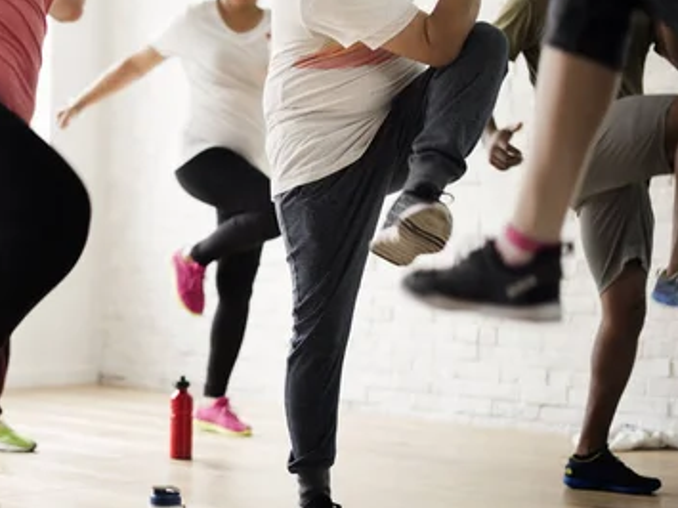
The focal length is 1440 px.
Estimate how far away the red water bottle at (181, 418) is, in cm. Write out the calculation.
Edge pixels: (182, 376), (180, 460)
Actual size ≈ 27.7 cm
Apparent size = sqrt((182 - 180)^2 + (460 - 376)^2) = 84 px
Depth = focal length * actual size / apparent size = 1440 * 27.7 / 84 = 474.9 cm
